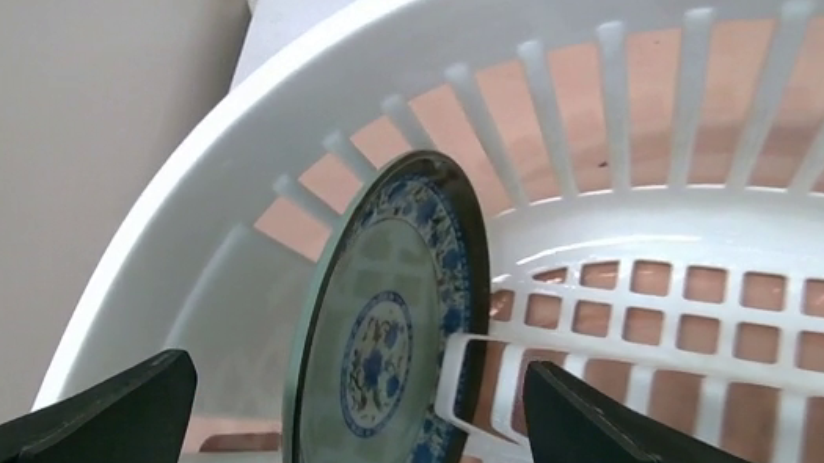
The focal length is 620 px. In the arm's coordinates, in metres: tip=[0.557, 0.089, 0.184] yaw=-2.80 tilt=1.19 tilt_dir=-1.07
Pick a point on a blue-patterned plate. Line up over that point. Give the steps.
Blue-patterned plate: pixel (371, 459)
Where the gripper would land: (469, 413)
Gap right in the picture ~ -0.029 m
Gap up in the picture ~ -0.019 m
Picture right, in the arm's axes = (cos(yaw), sin(yaw)) = (cos(-2.80), sin(-2.80)) = (-0.942, -0.335)
Picture up, in the arm's axes = (-sin(yaw), cos(yaw)) = (0.335, -0.942)
Move = gap right * picture right + gap up * picture up = -0.029 * (-0.942, -0.335) + (-0.019) * (0.335, -0.942) = (0.021, 0.028) m
Target = tip + move = (0.557, 0.089) + (0.021, 0.028) = (0.578, 0.117) m
Length of the move = sqrt(0.021**2 + 0.028**2) = 0.035 m
Already lined up (within 0.02 m)? 0.035 >= 0.02, so no
